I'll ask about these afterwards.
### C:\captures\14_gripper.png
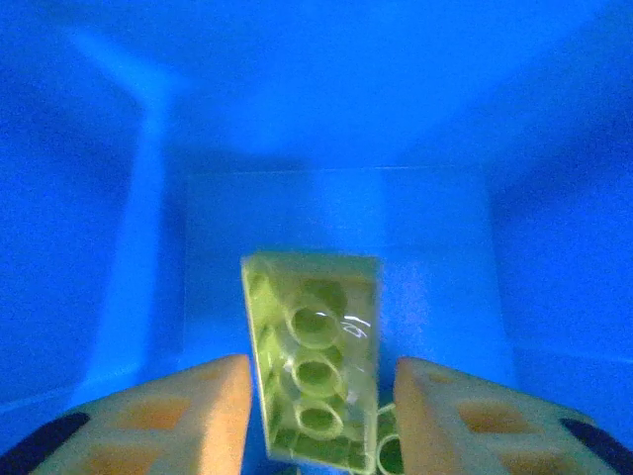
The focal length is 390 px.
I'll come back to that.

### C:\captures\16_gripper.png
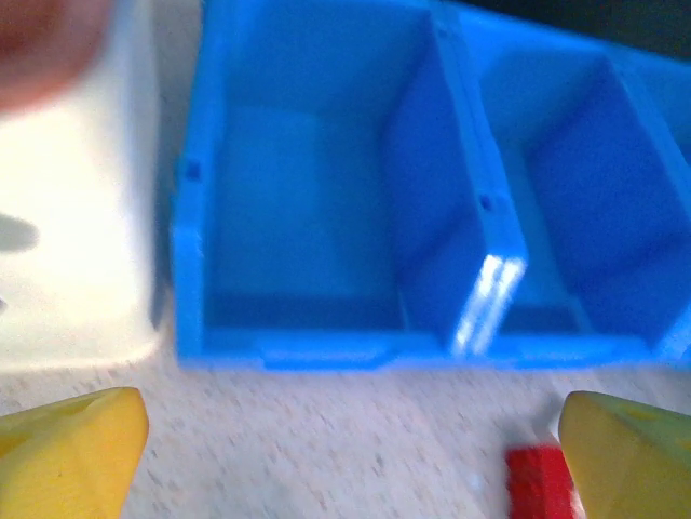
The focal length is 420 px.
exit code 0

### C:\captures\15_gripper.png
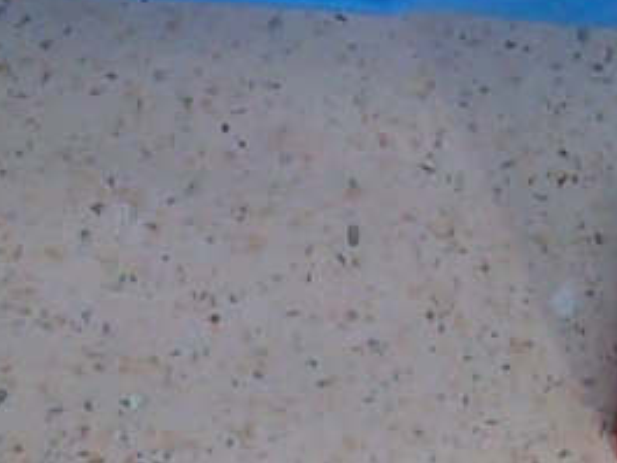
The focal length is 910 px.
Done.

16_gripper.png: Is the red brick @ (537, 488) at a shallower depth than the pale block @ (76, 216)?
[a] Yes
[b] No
b
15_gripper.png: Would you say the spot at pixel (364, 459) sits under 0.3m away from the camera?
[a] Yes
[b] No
a
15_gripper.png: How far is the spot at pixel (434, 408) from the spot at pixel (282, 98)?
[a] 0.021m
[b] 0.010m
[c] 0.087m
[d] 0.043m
c
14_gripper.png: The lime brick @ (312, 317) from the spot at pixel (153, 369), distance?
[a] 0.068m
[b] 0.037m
a
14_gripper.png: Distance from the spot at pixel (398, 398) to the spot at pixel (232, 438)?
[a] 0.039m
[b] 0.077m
a
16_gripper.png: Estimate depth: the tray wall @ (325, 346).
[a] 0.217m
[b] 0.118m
a
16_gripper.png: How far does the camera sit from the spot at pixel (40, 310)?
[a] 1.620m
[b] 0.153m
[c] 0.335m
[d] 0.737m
b
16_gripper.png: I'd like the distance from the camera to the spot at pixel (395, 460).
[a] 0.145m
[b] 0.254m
b
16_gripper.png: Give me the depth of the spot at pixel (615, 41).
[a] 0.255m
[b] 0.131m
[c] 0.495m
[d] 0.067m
c
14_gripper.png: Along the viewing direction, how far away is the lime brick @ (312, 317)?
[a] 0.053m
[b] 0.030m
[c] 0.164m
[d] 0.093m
d
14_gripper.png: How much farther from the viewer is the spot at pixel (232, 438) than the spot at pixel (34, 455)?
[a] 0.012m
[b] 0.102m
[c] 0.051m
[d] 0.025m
d
